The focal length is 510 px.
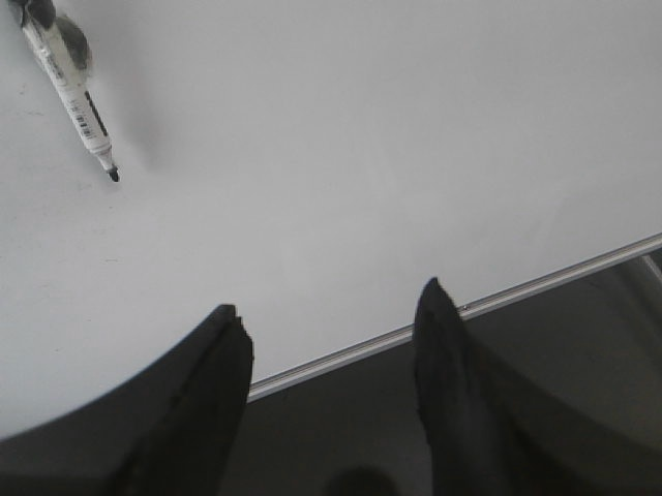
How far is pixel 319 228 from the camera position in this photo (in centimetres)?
38.8

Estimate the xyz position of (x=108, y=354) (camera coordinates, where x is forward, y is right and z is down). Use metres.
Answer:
(0.384, -0.168, 0.098)

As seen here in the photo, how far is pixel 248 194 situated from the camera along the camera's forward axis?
357 mm

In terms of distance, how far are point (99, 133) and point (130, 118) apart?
24mm

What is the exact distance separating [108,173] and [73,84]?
0.191 feet

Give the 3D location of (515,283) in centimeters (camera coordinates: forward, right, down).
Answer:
(47.8, 17.2, 5.5)

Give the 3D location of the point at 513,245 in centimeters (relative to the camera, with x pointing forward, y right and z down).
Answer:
(45.6, 16.3, 1.8)

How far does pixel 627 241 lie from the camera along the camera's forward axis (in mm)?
496

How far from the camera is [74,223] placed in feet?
1.083

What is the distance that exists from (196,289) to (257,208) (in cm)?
7.9

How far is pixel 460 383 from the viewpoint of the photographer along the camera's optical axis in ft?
0.287

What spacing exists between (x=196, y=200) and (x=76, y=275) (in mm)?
95

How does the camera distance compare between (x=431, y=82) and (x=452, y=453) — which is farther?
(x=431, y=82)

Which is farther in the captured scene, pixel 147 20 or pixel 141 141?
pixel 141 141

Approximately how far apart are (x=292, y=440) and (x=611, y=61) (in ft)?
3.004

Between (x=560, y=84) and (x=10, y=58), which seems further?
(x=560, y=84)

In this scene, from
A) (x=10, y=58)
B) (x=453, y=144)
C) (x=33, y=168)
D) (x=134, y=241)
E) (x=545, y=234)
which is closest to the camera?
(x=10, y=58)

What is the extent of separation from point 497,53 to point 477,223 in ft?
0.456

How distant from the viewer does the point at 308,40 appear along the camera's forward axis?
321mm

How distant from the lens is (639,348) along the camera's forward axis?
3.700 ft

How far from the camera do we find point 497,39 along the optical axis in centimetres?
36.2

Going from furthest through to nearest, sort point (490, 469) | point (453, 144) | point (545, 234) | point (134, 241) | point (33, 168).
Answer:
1. point (545, 234)
2. point (453, 144)
3. point (134, 241)
4. point (33, 168)
5. point (490, 469)

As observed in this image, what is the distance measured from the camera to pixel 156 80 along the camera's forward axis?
1.000 feet
